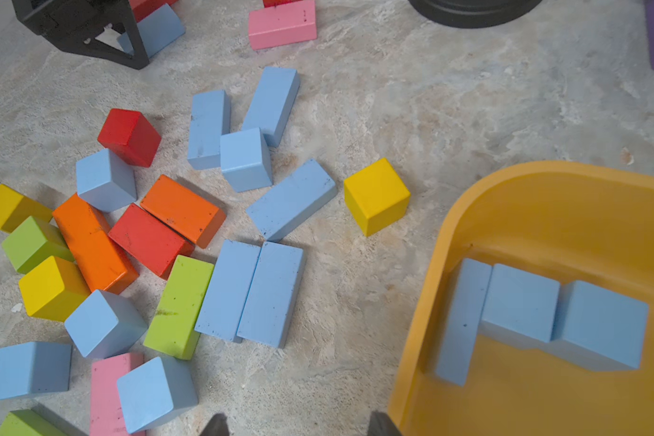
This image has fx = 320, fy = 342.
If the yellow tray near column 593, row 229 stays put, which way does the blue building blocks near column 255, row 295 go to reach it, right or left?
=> Right
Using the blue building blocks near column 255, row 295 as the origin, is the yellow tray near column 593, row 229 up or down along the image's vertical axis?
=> Up
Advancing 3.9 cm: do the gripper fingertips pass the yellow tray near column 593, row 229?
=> No
